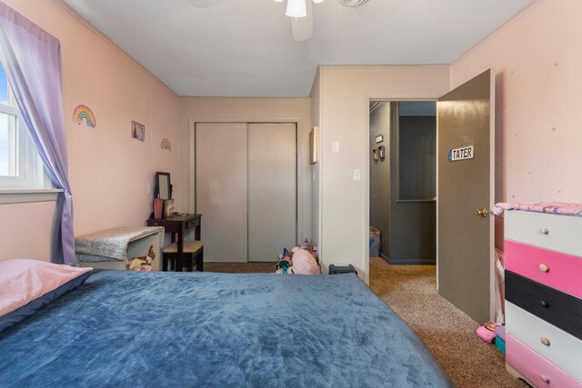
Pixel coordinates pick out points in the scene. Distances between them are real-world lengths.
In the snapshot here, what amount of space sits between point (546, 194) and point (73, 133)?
3.27 metres

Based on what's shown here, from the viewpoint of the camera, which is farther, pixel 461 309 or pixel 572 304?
pixel 461 309

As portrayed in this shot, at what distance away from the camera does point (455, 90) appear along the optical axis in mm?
2270

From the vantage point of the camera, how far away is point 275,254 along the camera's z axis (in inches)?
141

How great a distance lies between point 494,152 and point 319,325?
1898 millimetres

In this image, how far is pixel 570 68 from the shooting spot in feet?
4.88

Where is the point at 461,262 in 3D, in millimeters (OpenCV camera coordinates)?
(1515, 606, 2211)

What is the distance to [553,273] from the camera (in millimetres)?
1258

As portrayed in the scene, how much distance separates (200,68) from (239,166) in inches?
52.9

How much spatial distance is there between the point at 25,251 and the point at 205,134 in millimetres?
2403

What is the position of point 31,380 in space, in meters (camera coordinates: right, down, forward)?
(-0.66, 0.48, 0.64)

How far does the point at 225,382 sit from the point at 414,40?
261 centimetres

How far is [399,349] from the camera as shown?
781 millimetres

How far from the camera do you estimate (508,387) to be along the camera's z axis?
140 cm

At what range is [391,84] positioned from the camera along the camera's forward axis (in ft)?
8.44

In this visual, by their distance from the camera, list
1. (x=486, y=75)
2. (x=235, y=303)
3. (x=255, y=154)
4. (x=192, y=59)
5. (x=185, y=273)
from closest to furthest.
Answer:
(x=235, y=303), (x=185, y=273), (x=486, y=75), (x=192, y=59), (x=255, y=154)

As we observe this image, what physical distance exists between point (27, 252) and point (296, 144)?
112 inches

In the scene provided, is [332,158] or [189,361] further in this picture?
[332,158]

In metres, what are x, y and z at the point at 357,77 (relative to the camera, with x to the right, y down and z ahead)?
(0.69, -1.20, 2.56)

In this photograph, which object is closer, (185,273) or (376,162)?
(185,273)

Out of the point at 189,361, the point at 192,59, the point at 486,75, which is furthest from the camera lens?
the point at 192,59

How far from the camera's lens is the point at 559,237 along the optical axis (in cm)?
124

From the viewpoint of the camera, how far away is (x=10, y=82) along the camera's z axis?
1.34 m
